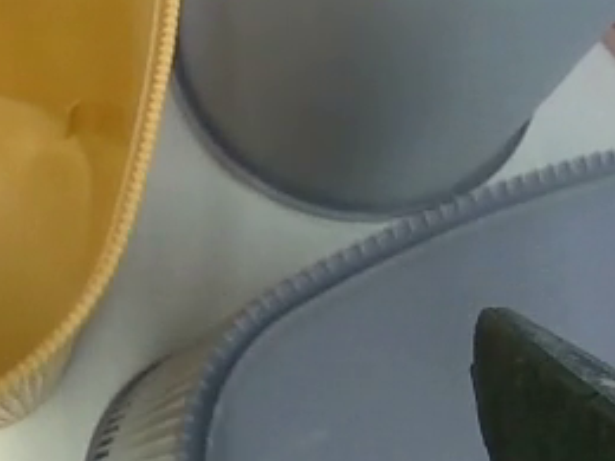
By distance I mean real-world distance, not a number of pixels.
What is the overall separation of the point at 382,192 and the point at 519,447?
417mm

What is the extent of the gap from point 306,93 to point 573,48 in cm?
12.8

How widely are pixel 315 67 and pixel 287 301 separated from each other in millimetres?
235

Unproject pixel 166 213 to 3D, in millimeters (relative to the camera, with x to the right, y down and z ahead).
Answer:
(-84, -10, 544)

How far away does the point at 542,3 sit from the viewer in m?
0.366

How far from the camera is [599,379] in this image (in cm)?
11.4

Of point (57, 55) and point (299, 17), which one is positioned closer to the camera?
point (299, 17)

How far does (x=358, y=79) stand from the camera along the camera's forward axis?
0.437 m

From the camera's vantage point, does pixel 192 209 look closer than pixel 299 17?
No

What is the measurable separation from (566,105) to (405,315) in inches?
16.69

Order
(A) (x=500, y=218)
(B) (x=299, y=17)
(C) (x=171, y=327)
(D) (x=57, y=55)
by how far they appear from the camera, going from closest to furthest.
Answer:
(A) (x=500, y=218)
(B) (x=299, y=17)
(D) (x=57, y=55)
(C) (x=171, y=327)

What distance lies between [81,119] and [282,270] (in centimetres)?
14.7

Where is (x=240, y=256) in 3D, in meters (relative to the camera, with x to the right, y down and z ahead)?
(-0.041, 0.015, 0.546)

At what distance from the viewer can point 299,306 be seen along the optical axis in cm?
23.4

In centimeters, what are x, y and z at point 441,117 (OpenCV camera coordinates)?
(6.4, -5.5, 45.6)

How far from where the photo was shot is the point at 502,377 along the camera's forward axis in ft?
0.448

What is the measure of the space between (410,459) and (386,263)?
4.9 cm

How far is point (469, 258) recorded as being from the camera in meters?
0.249

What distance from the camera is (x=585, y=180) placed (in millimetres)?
264

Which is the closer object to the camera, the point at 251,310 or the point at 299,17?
the point at 251,310

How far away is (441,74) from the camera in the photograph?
41.8 centimetres

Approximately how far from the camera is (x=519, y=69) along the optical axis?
0.421 meters

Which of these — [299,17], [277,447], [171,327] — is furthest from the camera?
[171,327]
